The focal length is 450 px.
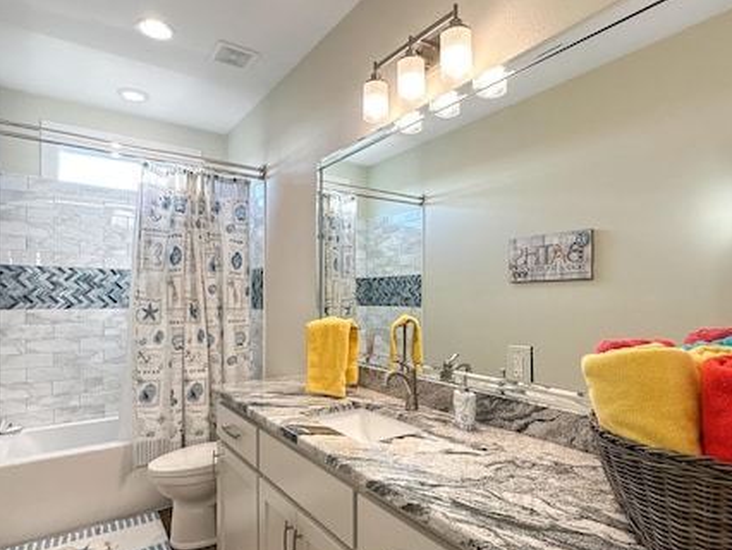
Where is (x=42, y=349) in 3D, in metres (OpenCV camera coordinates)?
(-2.12, 0.50, 2.98)

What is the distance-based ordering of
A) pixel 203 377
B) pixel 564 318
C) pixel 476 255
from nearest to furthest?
pixel 564 318 < pixel 476 255 < pixel 203 377

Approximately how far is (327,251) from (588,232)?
1345 millimetres

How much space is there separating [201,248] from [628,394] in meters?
2.58

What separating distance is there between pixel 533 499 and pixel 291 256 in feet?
6.57

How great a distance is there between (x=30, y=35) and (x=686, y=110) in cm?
286

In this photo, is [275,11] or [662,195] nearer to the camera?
[662,195]

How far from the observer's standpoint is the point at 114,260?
3.27m

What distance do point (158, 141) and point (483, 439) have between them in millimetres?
3232

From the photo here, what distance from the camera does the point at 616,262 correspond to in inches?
44.7

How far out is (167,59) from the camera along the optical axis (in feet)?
8.32

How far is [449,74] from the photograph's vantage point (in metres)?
1.45

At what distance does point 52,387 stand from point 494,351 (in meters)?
2.97

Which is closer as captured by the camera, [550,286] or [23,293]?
[550,286]

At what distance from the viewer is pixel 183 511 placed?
2242 mm

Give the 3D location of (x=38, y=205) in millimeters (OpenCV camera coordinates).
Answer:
(-2132, -442, 3026)

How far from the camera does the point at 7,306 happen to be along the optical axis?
289 cm

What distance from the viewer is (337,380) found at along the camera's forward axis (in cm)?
182

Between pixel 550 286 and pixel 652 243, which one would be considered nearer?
pixel 652 243

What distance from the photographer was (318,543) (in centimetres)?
116

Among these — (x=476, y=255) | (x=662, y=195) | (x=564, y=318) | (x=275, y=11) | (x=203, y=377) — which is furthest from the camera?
(x=203, y=377)

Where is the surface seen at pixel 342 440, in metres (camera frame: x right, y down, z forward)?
(-0.06, 0.47, 1.23)

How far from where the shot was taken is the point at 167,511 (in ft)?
8.51
